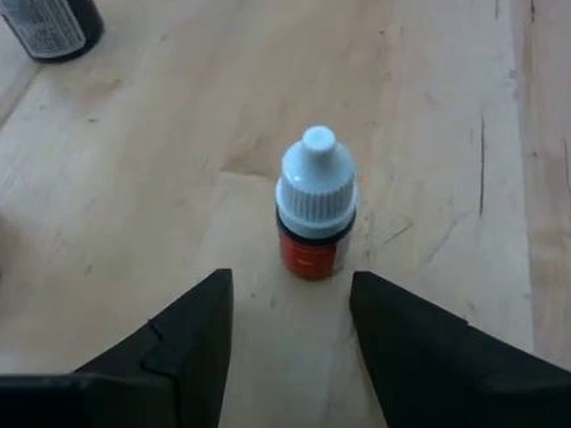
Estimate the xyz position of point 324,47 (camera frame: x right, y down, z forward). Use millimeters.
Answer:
(15, -63, 162)

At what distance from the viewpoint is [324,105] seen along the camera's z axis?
147 millimetres

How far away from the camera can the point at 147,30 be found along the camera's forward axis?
172 mm

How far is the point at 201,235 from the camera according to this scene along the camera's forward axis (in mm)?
123

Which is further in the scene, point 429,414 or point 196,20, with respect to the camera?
point 196,20

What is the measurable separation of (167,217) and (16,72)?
10.1 centimetres

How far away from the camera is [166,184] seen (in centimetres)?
13.3

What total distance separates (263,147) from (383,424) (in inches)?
3.39

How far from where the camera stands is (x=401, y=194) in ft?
0.419

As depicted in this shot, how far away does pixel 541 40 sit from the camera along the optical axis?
15.8cm

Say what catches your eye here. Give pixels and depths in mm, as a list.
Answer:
- small dropper bottle (318,204): 85 mm

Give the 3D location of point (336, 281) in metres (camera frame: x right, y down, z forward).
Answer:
(0.013, 0.018, 0.115)

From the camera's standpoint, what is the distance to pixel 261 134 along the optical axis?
5.57 inches

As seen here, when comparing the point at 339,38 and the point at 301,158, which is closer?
the point at 301,158

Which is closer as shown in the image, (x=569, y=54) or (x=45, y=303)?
(x=45, y=303)

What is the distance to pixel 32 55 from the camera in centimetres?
16.3

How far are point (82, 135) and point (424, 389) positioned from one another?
13.2 cm

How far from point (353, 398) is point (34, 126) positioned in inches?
5.49
